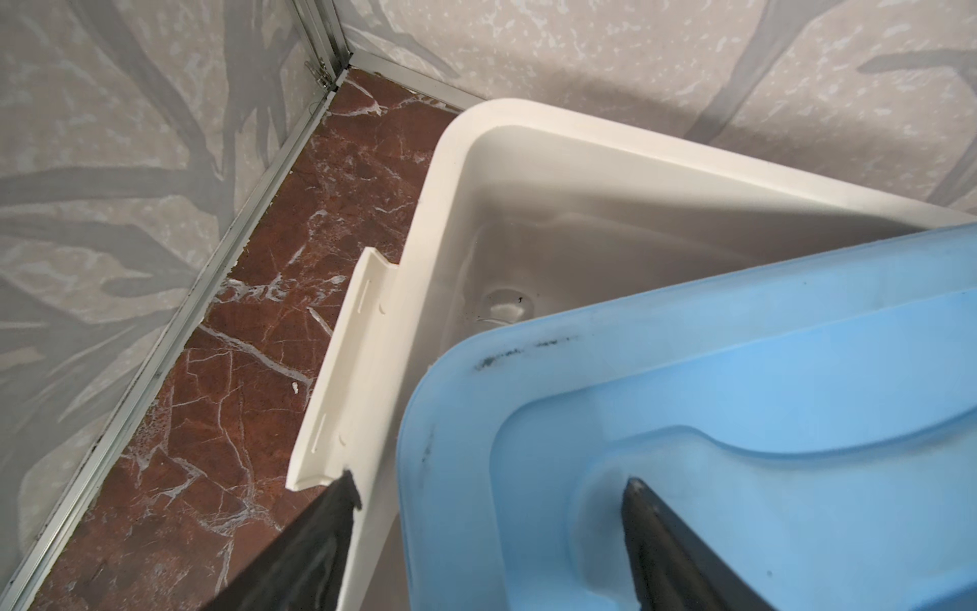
In order to align with the lid at x=741, y=370, should the arm translate left or right?
Answer: Right
In order to align with the tub at x=439, y=212, should the arm translate left or right?
Answer: Left
With 0.1 m more along my pointing direction, would I still be short of the tub at x=439, y=212?
Answer: Nope
What's the approach distance from the fingertips to the lid at x=741, y=370?
Answer: Roughly 0.022 m
